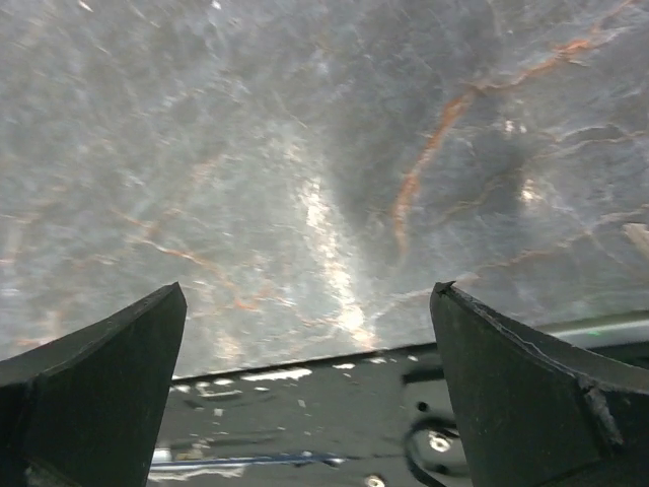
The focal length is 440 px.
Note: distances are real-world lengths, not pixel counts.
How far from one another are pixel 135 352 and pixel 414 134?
150mm

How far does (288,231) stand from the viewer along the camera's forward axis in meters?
0.234

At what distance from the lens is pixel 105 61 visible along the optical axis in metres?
0.235

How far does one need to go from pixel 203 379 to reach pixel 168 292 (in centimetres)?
16.7

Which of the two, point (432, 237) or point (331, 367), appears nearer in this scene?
point (432, 237)

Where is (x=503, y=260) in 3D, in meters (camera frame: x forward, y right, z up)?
(0.206, 0.083, -0.008)

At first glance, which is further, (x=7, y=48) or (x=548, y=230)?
(x=7, y=48)

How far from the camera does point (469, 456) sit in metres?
0.118

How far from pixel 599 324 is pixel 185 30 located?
244mm

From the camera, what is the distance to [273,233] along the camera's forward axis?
236 mm

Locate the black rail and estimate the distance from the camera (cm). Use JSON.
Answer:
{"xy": [290, 406], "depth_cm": 26.5}

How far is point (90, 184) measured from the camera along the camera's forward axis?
0.859 ft

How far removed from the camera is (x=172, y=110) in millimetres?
232

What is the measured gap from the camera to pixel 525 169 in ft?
0.633

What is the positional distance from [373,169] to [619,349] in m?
0.137

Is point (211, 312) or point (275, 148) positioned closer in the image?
point (275, 148)

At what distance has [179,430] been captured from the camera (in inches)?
11.80

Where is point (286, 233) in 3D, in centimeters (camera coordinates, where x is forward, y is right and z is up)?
(23.4, -2.0, 0.5)
